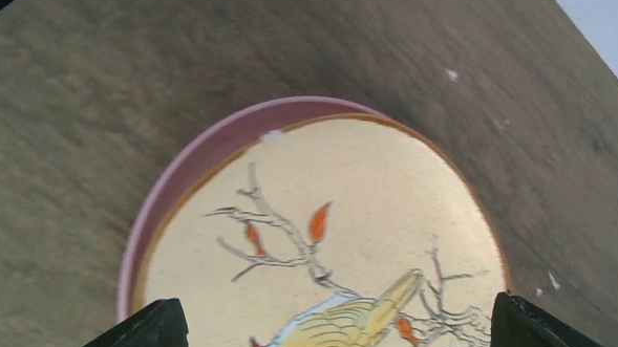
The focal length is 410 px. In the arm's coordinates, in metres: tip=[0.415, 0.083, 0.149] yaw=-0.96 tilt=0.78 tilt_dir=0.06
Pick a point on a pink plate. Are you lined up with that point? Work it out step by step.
Pink plate: at (174, 179)
Spot straight below the gripper: (236, 292)
Gap right in the picture ≈ -0.029 m
Gap up in the picture ≈ 0.049 m
Picture right, in the arm's axes = (cos(yaw), sin(yaw)) = (cos(-0.96), sin(-0.96)) = (0.574, -0.819)
Picture up, in the arm's axes = (-sin(yaw), cos(yaw)) = (0.819, 0.574)
Move = gap right × picture right + gap up × picture up = -0.029 × (0.574, -0.819) + 0.049 × (0.819, 0.574) = (0.023, 0.052) m
Goal = tip + move = (0.415, 0.083) + (0.023, 0.052) = (0.438, 0.135) m
Distance to move = √(0.023² + 0.052²) = 0.057 m
Lined up (within 0.02 m)? 0.057 ≥ 0.02, so no
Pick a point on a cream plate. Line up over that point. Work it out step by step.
Cream plate: at (353, 212)
Spot straight below the gripper: (236, 292)
Gap right in the picture ≈ 0.059 m
Gap up in the picture ≈ 0.038 m
Picture right, in the arm's axes = (cos(yaw), sin(yaw)) = (cos(-0.96), sin(-0.96)) = (0.574, -0.819)
Picture up, in the arm's axes = (-sin(yaw), cos(yaw)) = (0.819, 0.574)
Move = gap right × picture right + gap up × picture up = 0.059 × (0.574, -0.819) + 0.038 × (0.819, 0.574) = (0.065, -0.027) m
Goal = tip + move = (0.415, 0.083) + (0.065, -0.027) = (0.480, 0.056) m
Distance to move = √(0.065² + (-0.027)²) = 0.070 m
Lined up to begin with (within 0.02 m)? 0.070 ≥ 0.02, so no
